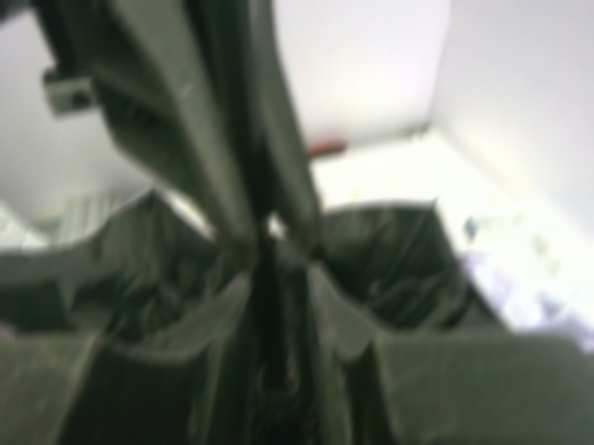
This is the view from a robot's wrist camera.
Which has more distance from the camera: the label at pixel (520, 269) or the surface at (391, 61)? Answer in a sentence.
Of the surface at (391, 61) and the label at pixel (520, 269), the one sitting further away is the surface at (391, 61).
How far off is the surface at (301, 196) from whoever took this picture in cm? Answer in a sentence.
The range from the camera to the surface at (301, 196) is 7.9cm.
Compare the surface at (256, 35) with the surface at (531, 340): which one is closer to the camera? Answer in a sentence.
Checking the surface at (256, 35) against the surface at (531, 340), the one with less depth is the surface at (531, 340).
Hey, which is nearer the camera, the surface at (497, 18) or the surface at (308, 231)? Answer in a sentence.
Comparing the surface at (497, 18) with the surface at (308, 231), the nearer to the camera is the surface at (308, 231).
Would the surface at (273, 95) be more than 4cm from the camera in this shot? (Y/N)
Y
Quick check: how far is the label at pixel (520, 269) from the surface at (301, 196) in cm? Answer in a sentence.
The distance separating the label at pixel (520, 269) and the surface at (301, 196) is roughly 59.2cm.
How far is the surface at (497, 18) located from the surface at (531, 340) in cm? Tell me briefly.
Straight-line distance, the surface at (497, 18) to the surface at (531, 340): 75.9cm.
